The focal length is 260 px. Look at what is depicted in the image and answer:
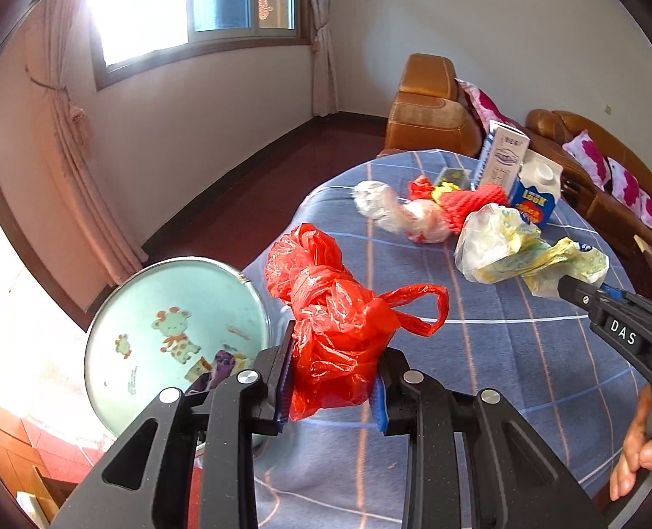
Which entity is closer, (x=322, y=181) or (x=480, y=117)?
(x=480, y=117)

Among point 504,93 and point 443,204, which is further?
point 504,93

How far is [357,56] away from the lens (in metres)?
1.85

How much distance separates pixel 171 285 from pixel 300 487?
264mm

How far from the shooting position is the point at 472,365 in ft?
0.59

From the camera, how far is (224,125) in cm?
127.8

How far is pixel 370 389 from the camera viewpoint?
0.08 meters

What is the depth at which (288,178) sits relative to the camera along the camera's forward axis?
64.62 inches

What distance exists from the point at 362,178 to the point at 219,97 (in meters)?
1.29

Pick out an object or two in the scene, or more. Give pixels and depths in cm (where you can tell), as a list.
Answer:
- crumpled red plastic bag [333,319]: 9.0 cm
- round pale-green basin [168,333]: 31.9 cm
- clear crumpled bag [397,210]

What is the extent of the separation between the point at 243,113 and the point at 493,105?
1477 mm

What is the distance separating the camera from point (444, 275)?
0.25 metres

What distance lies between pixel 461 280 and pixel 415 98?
3.617ft

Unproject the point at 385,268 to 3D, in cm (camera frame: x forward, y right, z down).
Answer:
(25.0, 5.7, 0.4)

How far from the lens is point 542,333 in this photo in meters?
0.19

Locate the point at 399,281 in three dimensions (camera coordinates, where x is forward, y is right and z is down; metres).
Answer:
(0.240, 0.070, 0.016)

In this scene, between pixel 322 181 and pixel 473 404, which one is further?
pixel 322 181

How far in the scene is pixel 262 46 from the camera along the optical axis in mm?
1227
